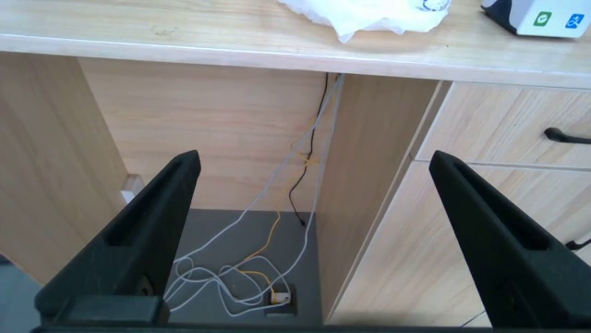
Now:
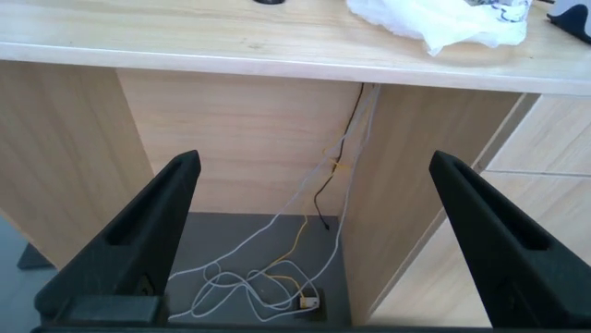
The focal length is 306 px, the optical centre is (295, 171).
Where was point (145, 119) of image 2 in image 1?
[113, 113]
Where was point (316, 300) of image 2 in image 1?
[287, 295]
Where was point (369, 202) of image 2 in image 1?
[336, 197]
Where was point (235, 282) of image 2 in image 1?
[206, 277]
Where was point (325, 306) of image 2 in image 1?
[296, 302]
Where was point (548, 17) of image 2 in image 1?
[482, 8]
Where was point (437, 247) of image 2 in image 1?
[384, 240]
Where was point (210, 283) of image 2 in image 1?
[181, 278]
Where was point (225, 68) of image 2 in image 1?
[115, 52]
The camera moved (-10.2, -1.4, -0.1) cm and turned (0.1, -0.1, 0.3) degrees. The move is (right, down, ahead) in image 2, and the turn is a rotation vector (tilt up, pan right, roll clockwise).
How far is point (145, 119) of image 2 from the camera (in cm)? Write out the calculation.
Same point in image 1: (113, 113)
Lens distortion: small
With the camera's turn undone = (113, 113) rotated by (-0.1, 0.1, -0.3) degrees = (113, 115)
Parallax in x = 113 - 145 = -32 px
Pixels from centre = 113 - 295 = -182 px
Depth = (focal length · move right - pixels from centre · move ahead) / parallax = (306 · (-10.2) - (-182) · (-0.1)) / (-32) = (-3121.2 - 18.2) / (-32) = -3139.4 / (-32) = 98.1 cm
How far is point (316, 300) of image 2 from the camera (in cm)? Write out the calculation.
Same point in image 1: (287, 295)
Lens distortion: small
With the camera's turn undone = (287, 295) rotated by (-0.1, 0.1, -0.3) degrees = (288, 296)
Parallax in x = 288 - 316 = -28 px
Pixels from centre = 288 - 295 = -7 px
Depth = (focal length · move right - pixels from centre · move ahead) / parallax = (306 · (-10.2) - (-7) · (-0.1)) / (-28) = (-3121.2 - 0.7) / (-28) = -3121.9 / (-28) = 111.5 cm
